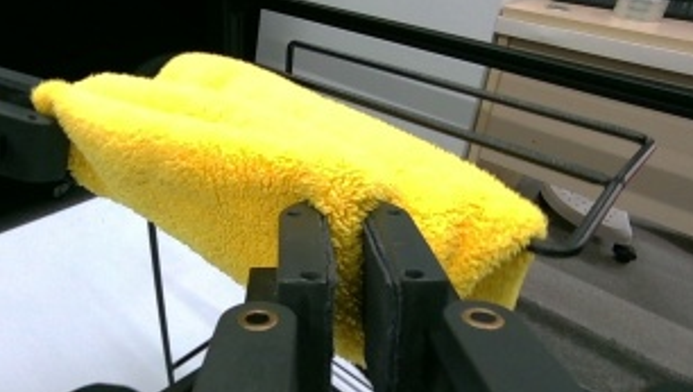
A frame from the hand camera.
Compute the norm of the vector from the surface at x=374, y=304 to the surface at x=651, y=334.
Just about 62.4 in.
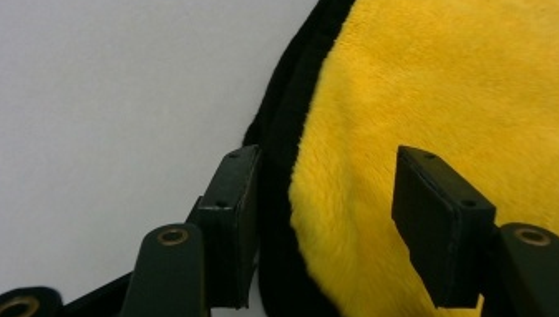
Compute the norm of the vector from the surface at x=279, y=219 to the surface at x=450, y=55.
Just about 3.9 in.
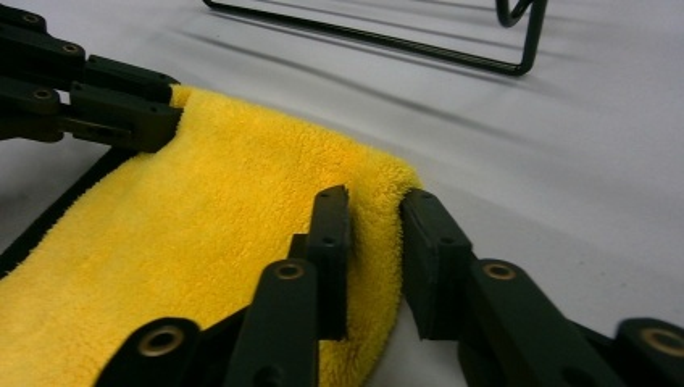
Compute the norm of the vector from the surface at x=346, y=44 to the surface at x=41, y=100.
Just about 4.9 in.
